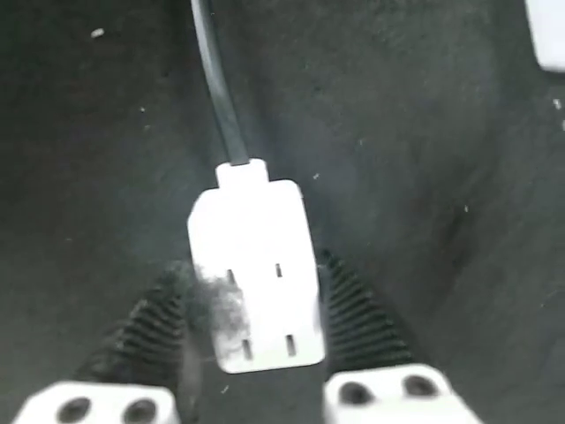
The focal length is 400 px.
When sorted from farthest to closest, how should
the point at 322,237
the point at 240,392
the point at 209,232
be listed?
the point at 240,392 → the point at 322,237 → the point at 209,232

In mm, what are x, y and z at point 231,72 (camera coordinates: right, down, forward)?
(-14, -39, 119)

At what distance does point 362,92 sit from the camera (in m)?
0.123

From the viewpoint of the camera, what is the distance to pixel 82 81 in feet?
0.386

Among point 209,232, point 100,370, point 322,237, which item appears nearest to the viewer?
point 100,370

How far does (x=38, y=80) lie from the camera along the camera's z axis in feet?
0.383

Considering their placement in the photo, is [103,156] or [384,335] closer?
[384,335]

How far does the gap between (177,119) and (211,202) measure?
2.9 centimetres

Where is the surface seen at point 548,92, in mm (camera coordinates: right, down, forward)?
(85, -36, 126)

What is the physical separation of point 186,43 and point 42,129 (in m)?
0.051

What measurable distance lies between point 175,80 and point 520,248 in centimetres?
13.4

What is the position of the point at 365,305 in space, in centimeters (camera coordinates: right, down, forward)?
(2.3, 2.5, 10.3)

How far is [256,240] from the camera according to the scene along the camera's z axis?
0.373 ft

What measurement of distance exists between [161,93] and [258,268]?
0.195 ft

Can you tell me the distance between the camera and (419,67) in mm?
121

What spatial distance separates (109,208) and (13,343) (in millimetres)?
70

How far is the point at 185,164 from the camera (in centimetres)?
12.9

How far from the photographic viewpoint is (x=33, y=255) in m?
0.138

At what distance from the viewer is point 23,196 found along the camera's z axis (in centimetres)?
13.0

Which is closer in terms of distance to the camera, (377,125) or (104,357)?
(104,357)

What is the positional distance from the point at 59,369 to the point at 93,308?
3.4 centimetres

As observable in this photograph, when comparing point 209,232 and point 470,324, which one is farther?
point 470,324

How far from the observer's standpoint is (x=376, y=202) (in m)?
0.138
